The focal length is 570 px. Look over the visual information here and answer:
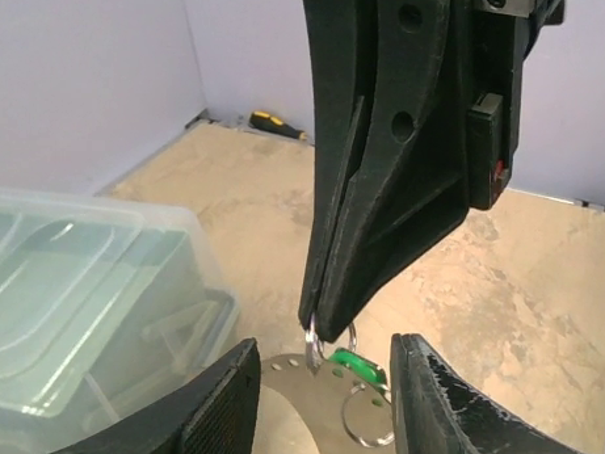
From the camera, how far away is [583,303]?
0.583 meters

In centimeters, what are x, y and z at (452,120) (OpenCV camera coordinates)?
(5.2, -3.7, 19.3)

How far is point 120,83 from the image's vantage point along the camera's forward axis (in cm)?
87.5

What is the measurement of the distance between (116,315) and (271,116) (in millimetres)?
672

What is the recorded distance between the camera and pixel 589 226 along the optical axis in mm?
684

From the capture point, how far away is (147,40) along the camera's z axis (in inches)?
35.37

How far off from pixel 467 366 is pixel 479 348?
29 millimetres

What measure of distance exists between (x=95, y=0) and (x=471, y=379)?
690mm

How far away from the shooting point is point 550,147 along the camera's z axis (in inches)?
29.71

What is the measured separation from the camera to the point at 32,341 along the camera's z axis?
1.080ft

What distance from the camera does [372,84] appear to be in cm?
18.7

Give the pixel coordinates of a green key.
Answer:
(352, 364)

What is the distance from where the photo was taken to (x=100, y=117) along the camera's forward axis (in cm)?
85.8

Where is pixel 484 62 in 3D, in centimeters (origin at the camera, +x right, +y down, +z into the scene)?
(6.3, -5.7, 19.0)

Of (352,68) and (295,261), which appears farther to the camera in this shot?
(295,261)

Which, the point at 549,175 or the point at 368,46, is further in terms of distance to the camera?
the point at 549,175

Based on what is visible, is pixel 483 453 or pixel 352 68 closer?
pixel 483 453

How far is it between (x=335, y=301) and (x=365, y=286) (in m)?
0.016
